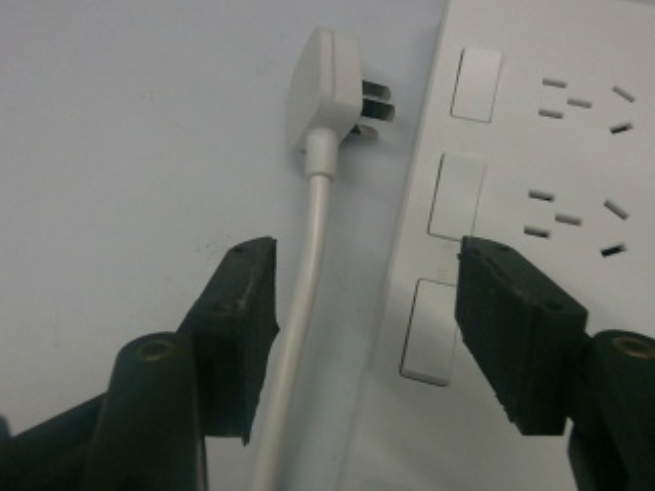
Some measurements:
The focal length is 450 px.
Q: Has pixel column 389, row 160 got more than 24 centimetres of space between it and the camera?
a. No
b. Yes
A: a
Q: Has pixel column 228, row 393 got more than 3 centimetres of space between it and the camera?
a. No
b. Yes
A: b
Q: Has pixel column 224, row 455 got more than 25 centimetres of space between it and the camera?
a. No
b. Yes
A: a
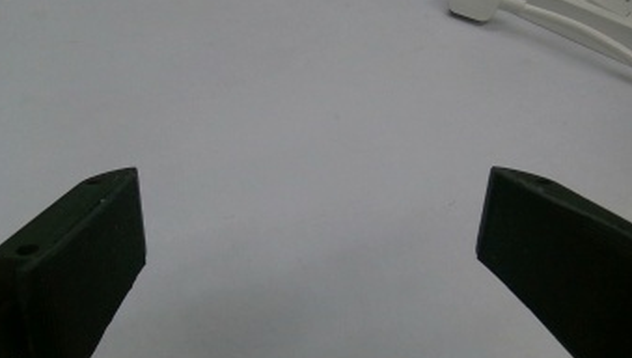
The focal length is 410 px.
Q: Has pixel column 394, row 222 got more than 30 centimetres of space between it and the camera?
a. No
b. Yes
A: a
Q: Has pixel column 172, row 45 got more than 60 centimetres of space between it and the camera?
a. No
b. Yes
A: a
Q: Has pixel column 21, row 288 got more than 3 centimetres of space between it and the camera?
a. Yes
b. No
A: a
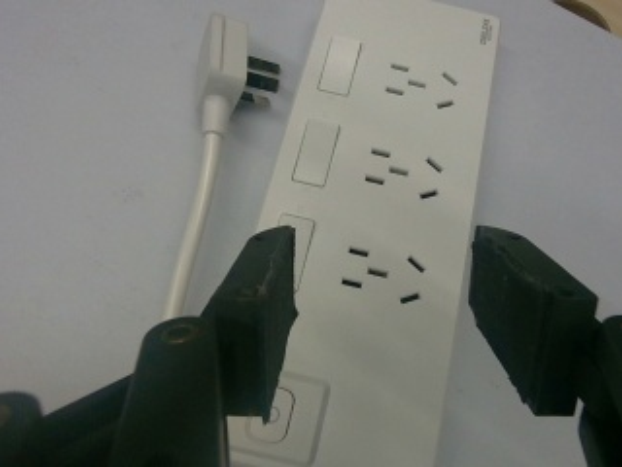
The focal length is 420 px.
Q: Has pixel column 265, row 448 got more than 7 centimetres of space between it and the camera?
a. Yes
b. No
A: a
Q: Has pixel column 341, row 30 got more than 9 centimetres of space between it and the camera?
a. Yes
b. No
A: a
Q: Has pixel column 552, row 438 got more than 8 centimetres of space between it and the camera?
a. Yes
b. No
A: a
